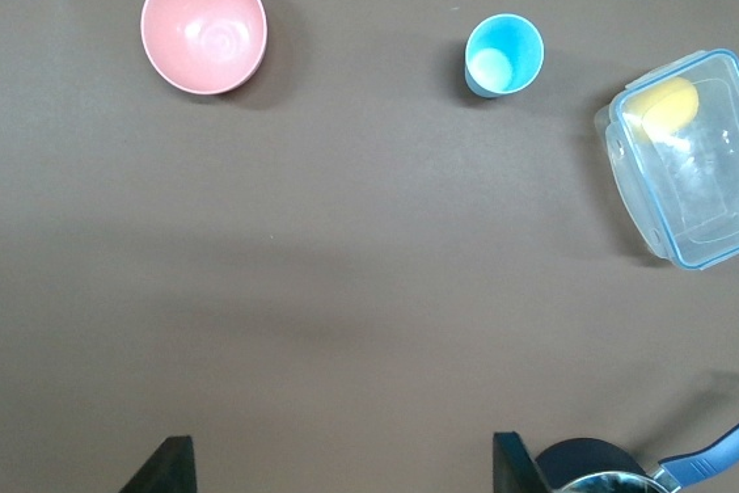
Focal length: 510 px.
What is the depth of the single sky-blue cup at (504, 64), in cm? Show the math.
Physical size ≈ 9.2 cm
Opposite edges: (504, 13), (504, 95)
Apparent size = 95 - 13 = 82 px
Depth = focal length × physical size / apparent size = 510 × 9.2 / 82 = 57.2 cm
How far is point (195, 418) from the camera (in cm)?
64.0
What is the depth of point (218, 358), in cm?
62.9
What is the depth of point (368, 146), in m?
0.593
